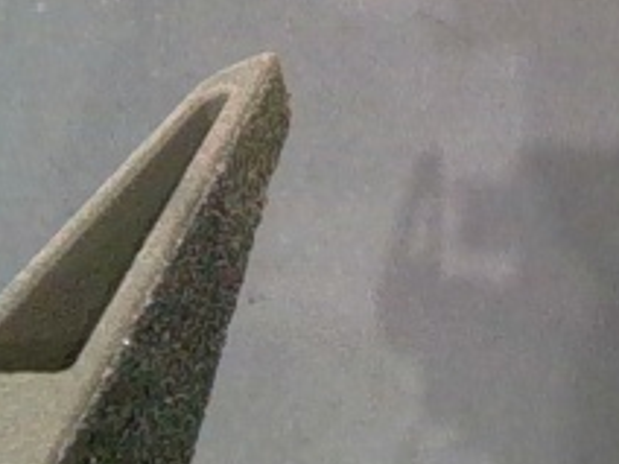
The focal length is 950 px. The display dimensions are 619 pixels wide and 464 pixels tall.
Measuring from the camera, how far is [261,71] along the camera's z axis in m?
0.13

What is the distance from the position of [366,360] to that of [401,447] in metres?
0.03

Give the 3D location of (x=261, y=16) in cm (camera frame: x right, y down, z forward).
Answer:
(-1.5, -6.9, 31.2)

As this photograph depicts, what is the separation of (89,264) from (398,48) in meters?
0.22

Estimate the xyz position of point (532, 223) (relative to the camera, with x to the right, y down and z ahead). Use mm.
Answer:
(71, -2, 299)

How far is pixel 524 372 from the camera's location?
0.999ft

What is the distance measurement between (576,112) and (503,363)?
8.4 cm

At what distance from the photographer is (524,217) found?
11.80 inches

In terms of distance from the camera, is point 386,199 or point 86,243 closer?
point 86,243

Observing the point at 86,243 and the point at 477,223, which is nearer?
the point at 86,243

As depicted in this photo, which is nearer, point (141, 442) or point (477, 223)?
point (141, 442)

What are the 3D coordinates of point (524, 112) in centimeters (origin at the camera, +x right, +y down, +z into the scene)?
(6.8, -3.8, 29.6)

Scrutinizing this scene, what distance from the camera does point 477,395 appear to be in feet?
1.01

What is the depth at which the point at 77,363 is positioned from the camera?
0.09m

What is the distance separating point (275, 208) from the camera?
12.51 inches

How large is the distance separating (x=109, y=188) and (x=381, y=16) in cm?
21.0

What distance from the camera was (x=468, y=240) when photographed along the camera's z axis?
0.30 metres

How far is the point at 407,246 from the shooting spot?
1.014 feet

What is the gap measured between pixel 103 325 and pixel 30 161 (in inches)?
10.02

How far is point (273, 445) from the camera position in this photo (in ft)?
1.07

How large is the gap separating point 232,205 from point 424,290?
0.662 feet
